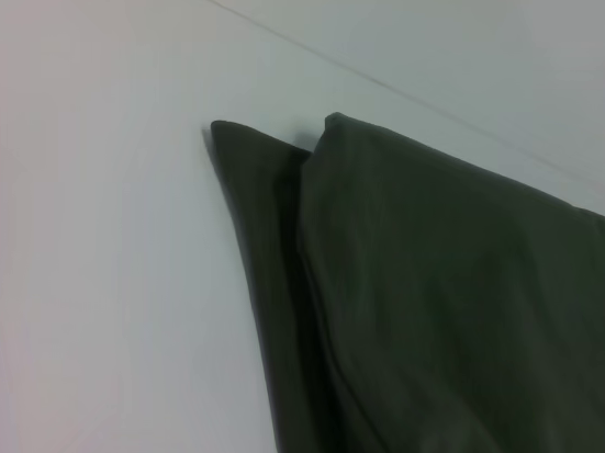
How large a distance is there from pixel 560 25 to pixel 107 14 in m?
0.522

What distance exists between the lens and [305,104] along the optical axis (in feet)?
1.070

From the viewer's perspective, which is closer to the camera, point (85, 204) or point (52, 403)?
point (52, 403)

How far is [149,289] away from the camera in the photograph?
0.212 meters

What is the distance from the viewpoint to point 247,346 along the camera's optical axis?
221 millimetres

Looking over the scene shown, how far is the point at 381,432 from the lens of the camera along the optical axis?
21.7 cm

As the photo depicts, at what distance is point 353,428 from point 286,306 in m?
0.048

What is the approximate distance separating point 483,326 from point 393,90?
15.9 centimetres

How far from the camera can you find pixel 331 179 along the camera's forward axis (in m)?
0.285

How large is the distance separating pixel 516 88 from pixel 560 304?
21.6cm

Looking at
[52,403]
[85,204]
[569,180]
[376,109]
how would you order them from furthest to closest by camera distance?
[569,180] > [376,109] > [85,204] > [52,403]

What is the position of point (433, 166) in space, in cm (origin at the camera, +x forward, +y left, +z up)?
(33.4, -6.5, 3.0)

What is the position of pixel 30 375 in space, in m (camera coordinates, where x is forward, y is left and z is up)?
(0.176, 0.071, -0.039)

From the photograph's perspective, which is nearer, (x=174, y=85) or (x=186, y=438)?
(x=186, y=438)

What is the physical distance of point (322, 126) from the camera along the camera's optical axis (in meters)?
0.324

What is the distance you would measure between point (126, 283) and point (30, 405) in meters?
0.048

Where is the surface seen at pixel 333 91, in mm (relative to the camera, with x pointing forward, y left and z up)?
(348, -16, 70)

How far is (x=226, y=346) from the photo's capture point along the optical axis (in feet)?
0.709

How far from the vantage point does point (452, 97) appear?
0.428 meters

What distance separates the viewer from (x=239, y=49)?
1.057ft

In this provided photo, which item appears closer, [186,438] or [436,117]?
[186,438]

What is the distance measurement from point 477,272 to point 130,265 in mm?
167

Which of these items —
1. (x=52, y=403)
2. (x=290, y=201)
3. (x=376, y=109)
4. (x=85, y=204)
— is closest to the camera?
(x=52, y=403)
